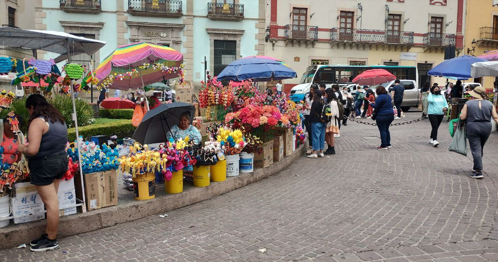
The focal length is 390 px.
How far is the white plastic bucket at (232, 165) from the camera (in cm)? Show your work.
Edge pixels: (232, 154), (233, 176)
Actual span ≈ 37.9 cm
Span in the image = √((233 - 232)² + (176 - 154)²) = 22 px
Depth = focal length × actual span / span in the image = 390 × 37.9 / 22 = 671.9 cm
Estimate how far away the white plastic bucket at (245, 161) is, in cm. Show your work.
Edge pixels: (246, 152), (246, 173)
Actual span ≈ 38.0 cm
Span in the image = 173 - 152 = 21 px
Depth = focal length × actual span / span in the image = 390 × 38.0 / 21 = 705.7 cm
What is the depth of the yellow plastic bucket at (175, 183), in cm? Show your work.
Edge pixels: (174, 171), (174, 193)
Actual span ≈ 32.8 cm
Span in the image = 193 - 171 = 22 px
Depth = focal length × actual span / span in the image = 390 × 32.8 / 22 = 581.5 cm
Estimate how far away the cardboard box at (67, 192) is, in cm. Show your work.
Edge pixels: (64, 180), (67, 207)
Actual span ≈ 33.0 cm
Span in the image = √((67 - 64)² + (207 - 180)²) = 27 px
Depth = focal length × actual span / span in the image = 390 × 33.0 / 27 = 476.7 cm
